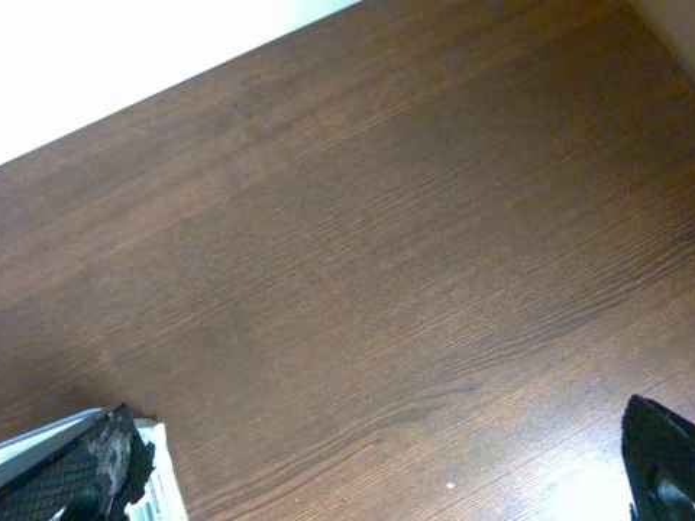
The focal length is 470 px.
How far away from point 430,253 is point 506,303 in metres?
0.084

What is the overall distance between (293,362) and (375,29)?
14.70 inches

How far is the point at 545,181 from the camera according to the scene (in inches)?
18.41

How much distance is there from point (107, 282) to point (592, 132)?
512mm

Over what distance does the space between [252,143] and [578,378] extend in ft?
1.280

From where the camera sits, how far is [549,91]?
49.5 centimetres

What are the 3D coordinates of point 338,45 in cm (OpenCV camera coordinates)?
(-1.0, -23.9, 52.1)

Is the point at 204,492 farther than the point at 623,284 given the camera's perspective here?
No

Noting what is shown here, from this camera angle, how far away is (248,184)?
481mm

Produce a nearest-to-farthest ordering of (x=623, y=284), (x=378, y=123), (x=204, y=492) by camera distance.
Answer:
(x=204, y=492) → (x=623, y=284) → (x=378, y=123)

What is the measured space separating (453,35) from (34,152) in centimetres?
46.9

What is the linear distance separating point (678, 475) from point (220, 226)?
1.451 ft

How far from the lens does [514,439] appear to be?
406 mm

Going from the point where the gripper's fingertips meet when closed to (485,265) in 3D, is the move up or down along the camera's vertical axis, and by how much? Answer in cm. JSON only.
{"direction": "up", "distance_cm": 3.0}

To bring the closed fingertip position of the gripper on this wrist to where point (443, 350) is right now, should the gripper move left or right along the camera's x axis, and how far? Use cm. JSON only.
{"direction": "right", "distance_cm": 8.6}

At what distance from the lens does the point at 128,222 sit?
474mm

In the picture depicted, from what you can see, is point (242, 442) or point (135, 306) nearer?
point (242, 442)

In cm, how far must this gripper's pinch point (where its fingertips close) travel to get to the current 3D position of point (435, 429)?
34.5

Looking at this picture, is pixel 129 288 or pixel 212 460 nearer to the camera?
pixel 212 460

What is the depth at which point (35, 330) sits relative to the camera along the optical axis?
0.448 meters

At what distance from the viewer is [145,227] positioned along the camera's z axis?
47.2cm

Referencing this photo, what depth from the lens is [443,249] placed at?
454mm

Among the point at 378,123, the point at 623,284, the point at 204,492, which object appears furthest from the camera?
the point at 378,123

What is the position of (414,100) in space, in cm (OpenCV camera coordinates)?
(7.2, -17.1, 49.8)

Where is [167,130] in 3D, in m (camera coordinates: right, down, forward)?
(-0.190, -0.137, 0.501)

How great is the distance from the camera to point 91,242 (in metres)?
0.470

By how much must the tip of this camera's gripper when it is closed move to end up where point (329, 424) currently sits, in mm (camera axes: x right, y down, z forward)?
(-18, 111, 322)
